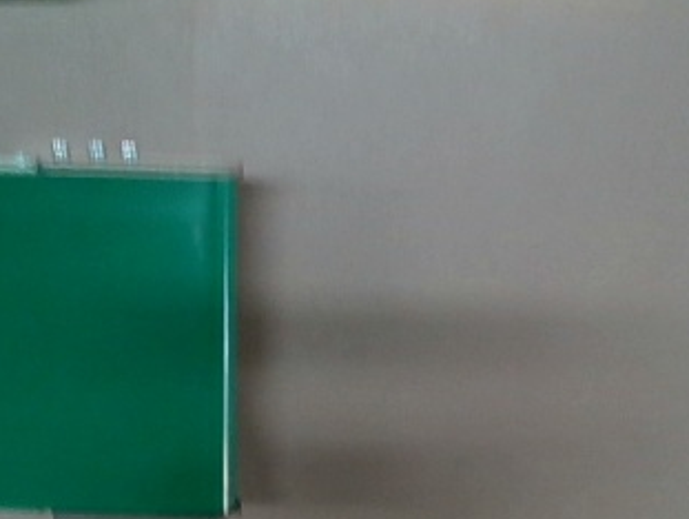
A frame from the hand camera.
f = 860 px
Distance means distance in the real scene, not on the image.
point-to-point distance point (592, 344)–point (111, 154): 10 in.
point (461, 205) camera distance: 17 in.
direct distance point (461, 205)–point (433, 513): 6 in.
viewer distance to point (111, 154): 17 in.
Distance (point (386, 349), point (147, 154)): 6 in.
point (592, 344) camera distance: 17 in.
